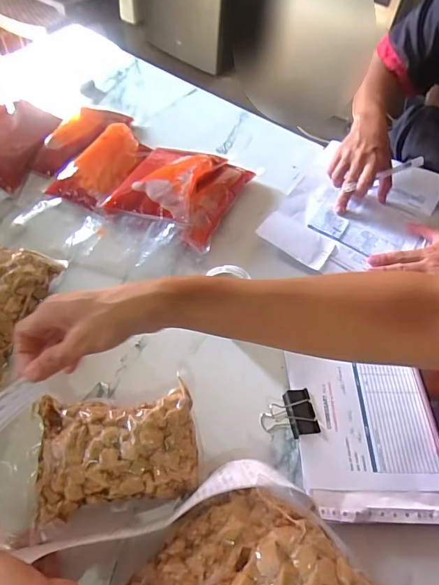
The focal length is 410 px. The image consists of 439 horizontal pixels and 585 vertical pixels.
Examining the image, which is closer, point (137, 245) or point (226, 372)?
point (226, 372)

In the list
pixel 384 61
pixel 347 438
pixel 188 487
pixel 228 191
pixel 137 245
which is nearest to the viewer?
pixel 188 487

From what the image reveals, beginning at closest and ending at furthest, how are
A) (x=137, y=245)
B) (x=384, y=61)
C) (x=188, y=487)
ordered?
(x=188, y=487), (x=137, y=245), (x=384, y=61)

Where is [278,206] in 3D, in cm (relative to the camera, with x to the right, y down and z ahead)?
(9.4, -13.7, 64.4)

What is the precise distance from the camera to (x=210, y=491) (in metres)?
0.355

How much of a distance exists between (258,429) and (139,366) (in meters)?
0.156

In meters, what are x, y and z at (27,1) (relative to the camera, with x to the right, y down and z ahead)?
(-0.666, -1.011, 1.401)

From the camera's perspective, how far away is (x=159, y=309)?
11.92 inches

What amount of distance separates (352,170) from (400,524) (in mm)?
473

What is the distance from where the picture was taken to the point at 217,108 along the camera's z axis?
79.5 centimetres

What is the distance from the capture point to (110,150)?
0.627m

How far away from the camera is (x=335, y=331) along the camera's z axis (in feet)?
0.987

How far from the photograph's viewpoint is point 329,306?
296 millimetres

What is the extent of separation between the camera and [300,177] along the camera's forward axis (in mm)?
691

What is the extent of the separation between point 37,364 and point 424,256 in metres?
0.516

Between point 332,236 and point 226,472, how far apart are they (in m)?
0.384

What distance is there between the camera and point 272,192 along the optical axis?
26.26 inches

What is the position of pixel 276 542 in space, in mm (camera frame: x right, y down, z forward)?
(42, 180, 298)

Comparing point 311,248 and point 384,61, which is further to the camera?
point 384,61

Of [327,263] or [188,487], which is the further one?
[327,263]

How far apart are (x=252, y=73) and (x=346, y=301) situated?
176.0 centimetres

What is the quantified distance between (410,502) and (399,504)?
1.3 centimetres

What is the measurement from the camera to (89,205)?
23.50 inches
